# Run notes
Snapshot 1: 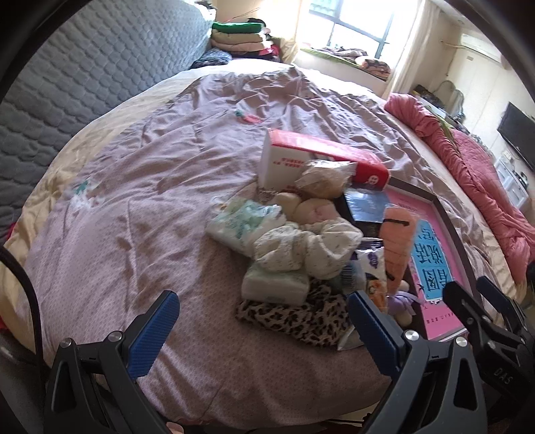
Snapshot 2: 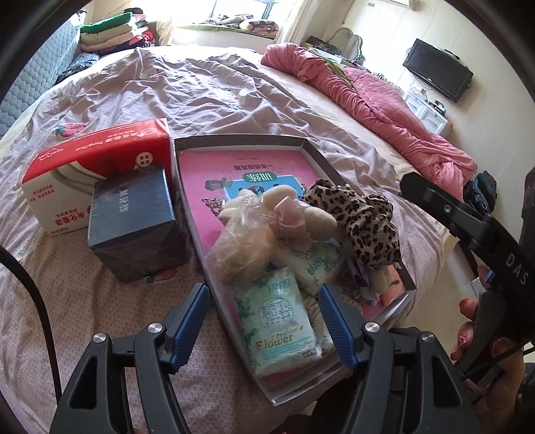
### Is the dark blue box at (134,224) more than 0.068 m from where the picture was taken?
yes

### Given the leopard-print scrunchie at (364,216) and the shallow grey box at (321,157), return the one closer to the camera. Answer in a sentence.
The leopard-print scrunchie is nearer the lens.

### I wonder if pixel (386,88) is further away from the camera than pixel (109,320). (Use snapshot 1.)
yes

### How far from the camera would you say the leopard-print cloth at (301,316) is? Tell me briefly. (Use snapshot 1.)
Looks like 0.161 m.

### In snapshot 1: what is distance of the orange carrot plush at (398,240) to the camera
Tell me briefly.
Depth: 0.186 m.

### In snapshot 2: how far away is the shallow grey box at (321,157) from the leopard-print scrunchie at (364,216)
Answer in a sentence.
That's roughly 0.193 m.

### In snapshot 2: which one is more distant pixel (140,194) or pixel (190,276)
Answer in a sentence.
My answer is pixel (190,276).

